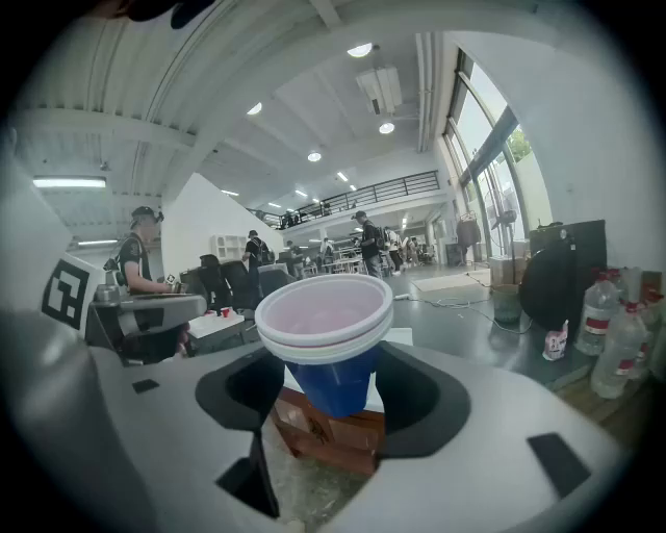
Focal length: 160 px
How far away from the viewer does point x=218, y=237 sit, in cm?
around 337.9 centimetres
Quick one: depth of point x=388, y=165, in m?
around 5.241 metres
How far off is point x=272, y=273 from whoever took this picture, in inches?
around 60.8 inches
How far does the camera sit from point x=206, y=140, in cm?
around 121.8 centimetres
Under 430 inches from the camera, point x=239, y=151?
yes
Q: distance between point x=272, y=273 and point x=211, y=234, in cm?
around 293.3 centimetres
